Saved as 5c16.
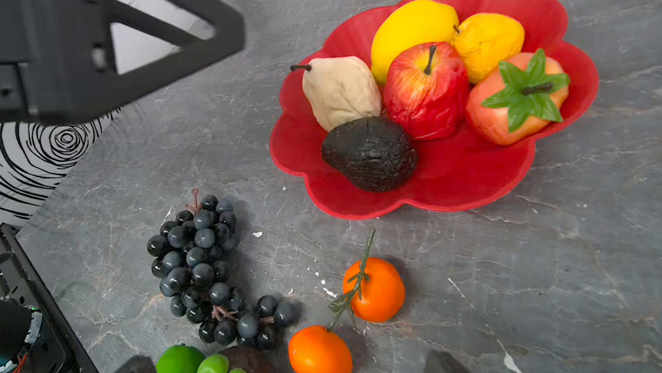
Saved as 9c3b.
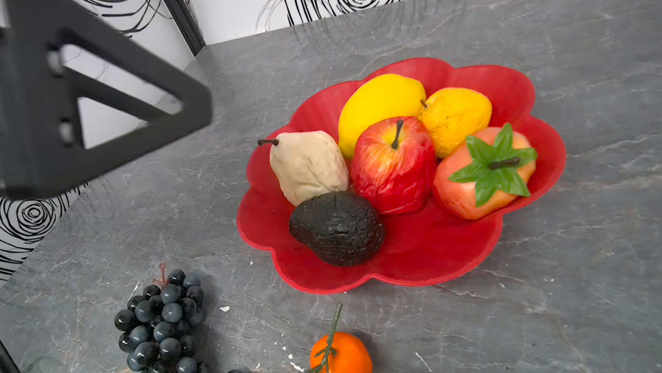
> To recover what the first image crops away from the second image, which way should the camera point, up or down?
up
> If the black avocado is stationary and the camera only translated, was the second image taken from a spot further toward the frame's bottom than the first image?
no
